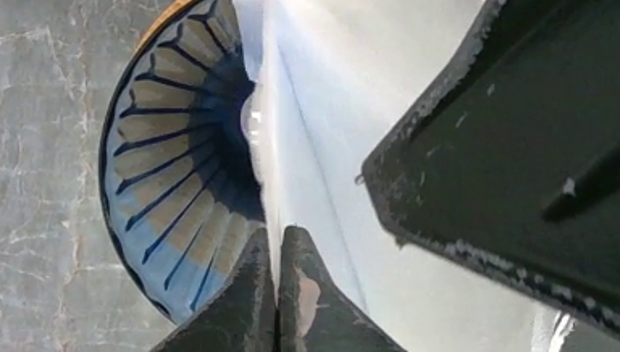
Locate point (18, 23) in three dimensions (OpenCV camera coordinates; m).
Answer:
(-0.141, -0.074, 0.329)

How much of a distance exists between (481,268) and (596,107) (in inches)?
1.07

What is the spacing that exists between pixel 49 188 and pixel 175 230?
0.670ft

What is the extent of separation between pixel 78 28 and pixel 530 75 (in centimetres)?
29.3

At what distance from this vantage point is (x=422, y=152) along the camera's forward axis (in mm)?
99

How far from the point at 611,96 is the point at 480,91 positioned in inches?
0.73

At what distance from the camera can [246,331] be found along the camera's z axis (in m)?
0.09

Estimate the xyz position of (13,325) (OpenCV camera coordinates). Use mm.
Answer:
(-158, 79, 368)

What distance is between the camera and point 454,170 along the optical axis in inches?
3.72

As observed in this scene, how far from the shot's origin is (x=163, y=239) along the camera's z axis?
171 mm

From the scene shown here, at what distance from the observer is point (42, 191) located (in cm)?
35.2

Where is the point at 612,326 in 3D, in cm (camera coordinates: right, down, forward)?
(3.2, 1.6, 7.6)

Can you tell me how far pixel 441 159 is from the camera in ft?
0.32

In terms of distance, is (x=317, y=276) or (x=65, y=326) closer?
(x=317, y=276)

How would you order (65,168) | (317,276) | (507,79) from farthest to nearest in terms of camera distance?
(65,168), (317,276), (507,79)

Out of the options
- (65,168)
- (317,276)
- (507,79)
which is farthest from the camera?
(65,168)

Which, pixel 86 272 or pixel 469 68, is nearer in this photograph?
pixel 469 68

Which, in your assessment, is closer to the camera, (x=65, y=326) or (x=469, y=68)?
(x=469, y=68)

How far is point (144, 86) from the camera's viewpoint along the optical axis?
6.21 inches

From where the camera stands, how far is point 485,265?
0.09 m

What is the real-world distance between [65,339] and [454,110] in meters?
0.33

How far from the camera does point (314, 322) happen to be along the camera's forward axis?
0.09 meters

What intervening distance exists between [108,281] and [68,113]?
3.62 inches
